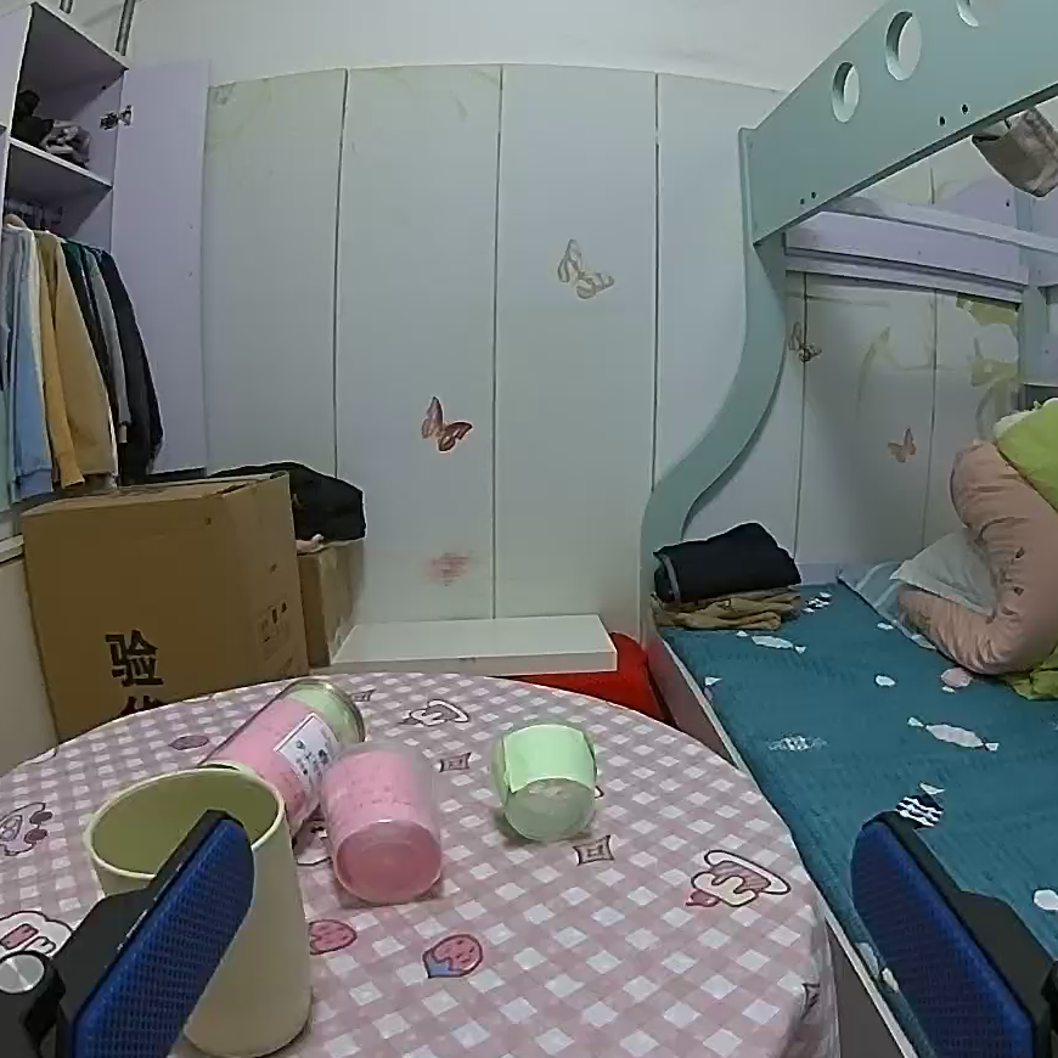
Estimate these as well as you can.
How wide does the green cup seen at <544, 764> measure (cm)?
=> About 5.6 cm
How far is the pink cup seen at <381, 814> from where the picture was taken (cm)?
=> About 35.0 cm
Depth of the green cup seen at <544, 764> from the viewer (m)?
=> About 0.407 m
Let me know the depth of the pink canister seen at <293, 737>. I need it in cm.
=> About 41.7 cm
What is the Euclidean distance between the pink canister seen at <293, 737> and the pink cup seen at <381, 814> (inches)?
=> About 3.9 in
